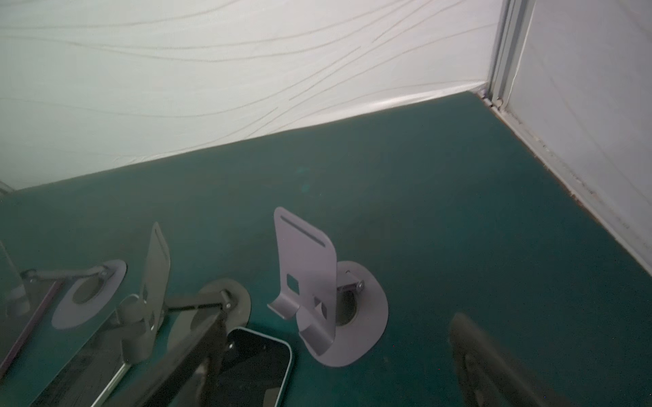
The spot at (323, 84) to the mat at (458, 211), how far?
=> 32.9 cm
Which one is more in the foreground, the spot at (323, 84) or the mat at (458, 211)?
=> The mat at (458, 211)
the depth at the spot at (449, 102)?
=> 42.7 cm
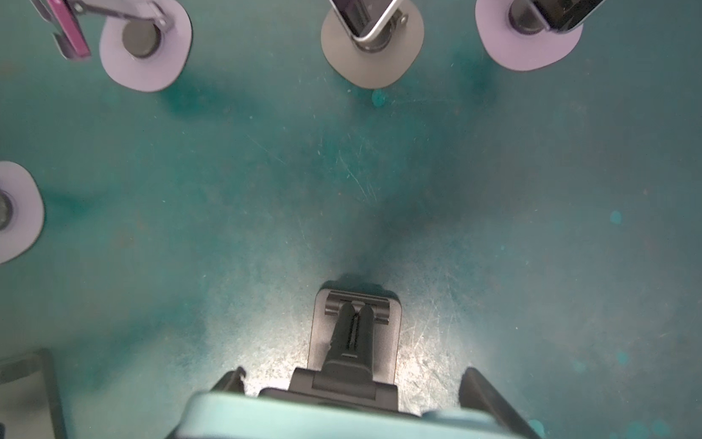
The spot at (270, 187) to the spot at (61, 85), how far?
=> 22.1 cm
Which one is more in the foreground, the spot at (641, 438) or the spot at (61, 85)?
=> The spot at (641, 438)
the depth at the spot at (290, 316)?
=> 24.2 cm
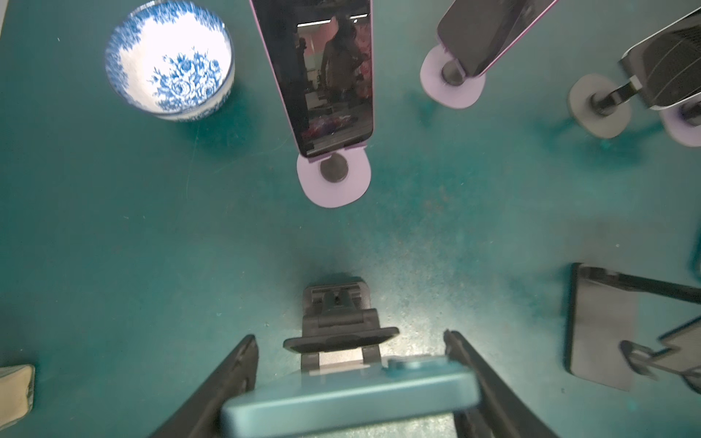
The spot at (272, 243) to the black phone stand at (337, 322), how far?
=> 13.7 cm
Which one is more in the foreground, the spot at (354, 227) or the black phone stand at (337, 322)?
=> The black phone stand at (337, 322)
the depth at the spot at (272, 243)?
=> 26.6 cm
